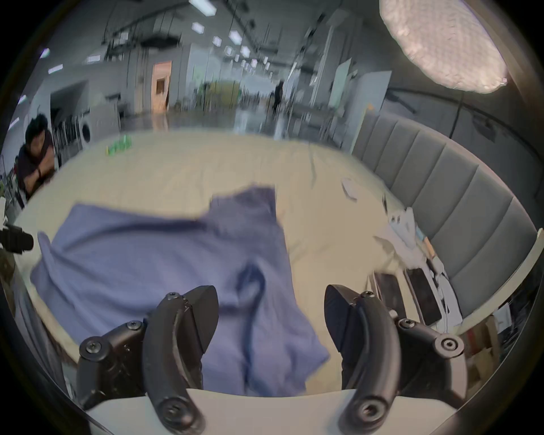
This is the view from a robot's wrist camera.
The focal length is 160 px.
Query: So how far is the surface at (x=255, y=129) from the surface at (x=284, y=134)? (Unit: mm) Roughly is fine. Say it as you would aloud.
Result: Seven hundred thirty-nine millimetres
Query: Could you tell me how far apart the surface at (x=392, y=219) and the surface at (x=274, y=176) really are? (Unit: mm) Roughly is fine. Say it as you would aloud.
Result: Four hundred twenty-one millimetres
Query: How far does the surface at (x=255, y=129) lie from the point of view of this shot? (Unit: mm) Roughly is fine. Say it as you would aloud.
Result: Three thousand two hundred eighty-four millimetres
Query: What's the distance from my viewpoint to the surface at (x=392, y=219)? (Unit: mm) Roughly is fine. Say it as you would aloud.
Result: Four hundred thirty-three millimetres
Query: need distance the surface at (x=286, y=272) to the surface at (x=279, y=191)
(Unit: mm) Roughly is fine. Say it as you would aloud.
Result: Two hundred fifty-nine millimetres
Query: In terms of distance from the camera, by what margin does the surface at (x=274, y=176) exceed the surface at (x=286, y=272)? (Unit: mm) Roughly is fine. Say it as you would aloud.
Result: Two hundred sixty-three millimetres
